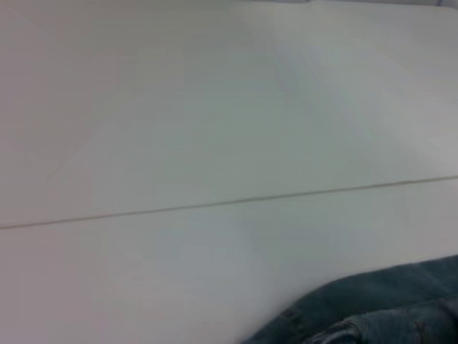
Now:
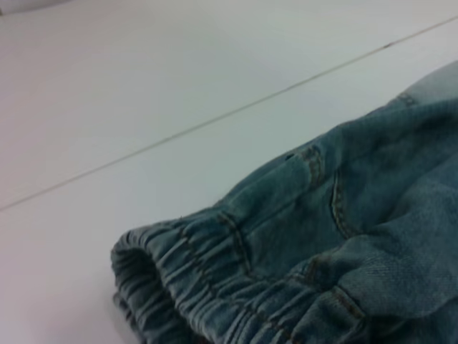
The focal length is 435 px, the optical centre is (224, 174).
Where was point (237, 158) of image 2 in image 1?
[306, 236]
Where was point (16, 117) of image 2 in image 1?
[119, 110]
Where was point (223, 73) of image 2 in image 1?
[315, 133]
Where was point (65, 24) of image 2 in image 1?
[182, 17]
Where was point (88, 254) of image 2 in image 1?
[153, 286]
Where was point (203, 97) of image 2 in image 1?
[290, 153]
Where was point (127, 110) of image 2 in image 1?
[217, 141]
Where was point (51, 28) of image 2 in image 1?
[169, 16]
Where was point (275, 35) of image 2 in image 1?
[375, 107]
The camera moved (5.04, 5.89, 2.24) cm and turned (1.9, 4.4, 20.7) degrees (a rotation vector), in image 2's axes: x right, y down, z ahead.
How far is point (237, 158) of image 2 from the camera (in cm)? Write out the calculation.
Same point in image 1: (306, 236)
Lens distortion: small
Corrected for the turn = (306, 236) rotated by (-1.9, -4.4, -20.7) degrees = (292, 223)
Parallax in y = 223 - 158 = 65 px
Pixels from centre = 223 - 174 = 49 px
Depth = (focal length · move down - pixels from centre · move ahead) / parallax = (435 · 5.89 - 49 · 2.24) / 65 = (2562.15 - 109.76) / 65 = 2452.39 / 65 = 37.7 cm
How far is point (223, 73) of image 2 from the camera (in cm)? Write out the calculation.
Same point in image 1: (315, 133)
Lens distortion: small
Corrected for the turn = (315, 133) rotated by (-1.9, -4.4, -20.7) degrees = (264, 124)
Parallax in y = 124 - 73 = 51 px
Pixels from centre = 124 - 174 = -50 px
Depth = (focal length · move down - pixels from centre · move ahead) / parallax = (435 · 5.89 - (-50) · 2.24) / 51 = (2562.15 - (-112)) / 51 = 2674.15 / 51 = 52.4 cm
